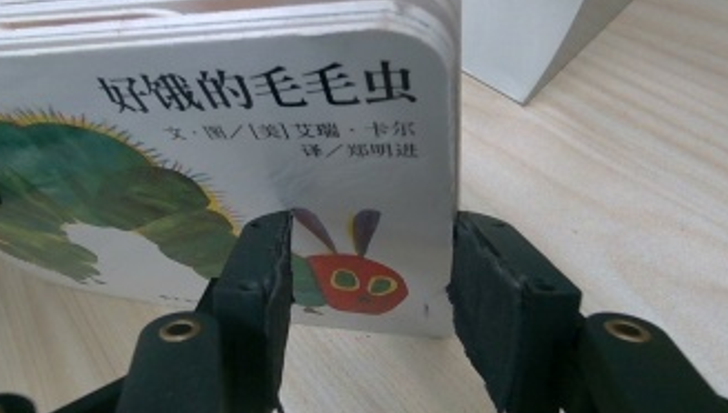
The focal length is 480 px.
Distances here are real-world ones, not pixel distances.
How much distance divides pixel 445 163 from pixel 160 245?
0.344 feet

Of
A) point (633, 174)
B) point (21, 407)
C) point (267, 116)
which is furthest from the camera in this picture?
point (633, 174)

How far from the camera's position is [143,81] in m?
0.074

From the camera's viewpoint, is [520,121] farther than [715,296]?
Yes

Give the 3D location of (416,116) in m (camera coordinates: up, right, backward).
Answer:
(0.014, 0.008, -0.074)

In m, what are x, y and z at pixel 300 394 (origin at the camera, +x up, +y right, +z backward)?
(-0.066, -0.022, -0.167)

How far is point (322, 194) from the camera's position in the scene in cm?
9.2

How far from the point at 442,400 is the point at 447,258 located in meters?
0.073

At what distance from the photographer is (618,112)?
7.62 inches

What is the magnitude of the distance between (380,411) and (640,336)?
0.109 metres

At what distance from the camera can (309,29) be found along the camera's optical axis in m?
0.064

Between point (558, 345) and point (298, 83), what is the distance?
2.18 inches

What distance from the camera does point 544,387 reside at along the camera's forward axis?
0.077 m

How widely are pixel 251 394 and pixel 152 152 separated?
0.159 ft

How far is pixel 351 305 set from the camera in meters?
0.155

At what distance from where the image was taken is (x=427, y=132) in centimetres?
7.6

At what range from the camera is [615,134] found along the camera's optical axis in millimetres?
190

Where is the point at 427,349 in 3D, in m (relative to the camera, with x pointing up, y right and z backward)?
(-0.049, 0.022, -0.166)

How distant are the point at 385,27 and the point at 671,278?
0.485 ft

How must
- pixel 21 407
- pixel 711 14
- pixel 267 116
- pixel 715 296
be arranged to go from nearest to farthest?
pixel 21 407, pixel 267 116, pixel 715 296, pixel 711 14

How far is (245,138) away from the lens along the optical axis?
0.082 metres

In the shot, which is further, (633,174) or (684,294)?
(633,174)

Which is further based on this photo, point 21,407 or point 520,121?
point 520,121
